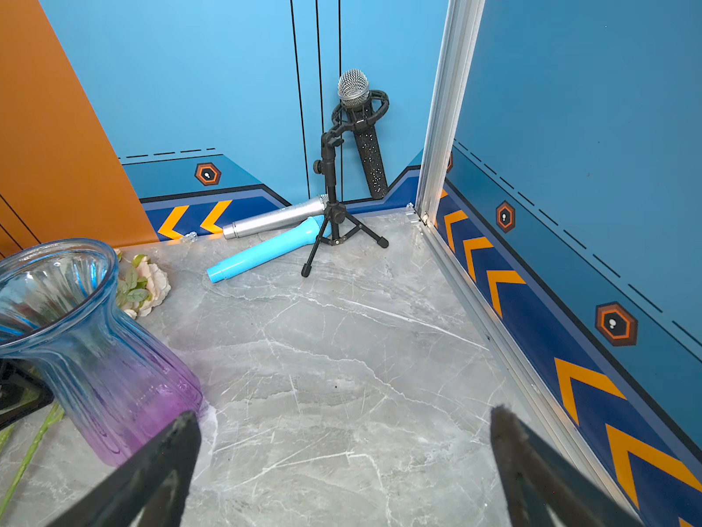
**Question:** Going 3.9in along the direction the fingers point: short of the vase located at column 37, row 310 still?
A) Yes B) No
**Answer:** A)

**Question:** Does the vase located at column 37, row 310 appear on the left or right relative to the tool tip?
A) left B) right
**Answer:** A)

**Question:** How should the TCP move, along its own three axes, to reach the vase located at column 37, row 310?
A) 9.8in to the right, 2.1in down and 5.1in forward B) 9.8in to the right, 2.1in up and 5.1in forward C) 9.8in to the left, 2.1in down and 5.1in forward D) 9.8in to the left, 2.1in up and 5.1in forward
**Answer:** C)

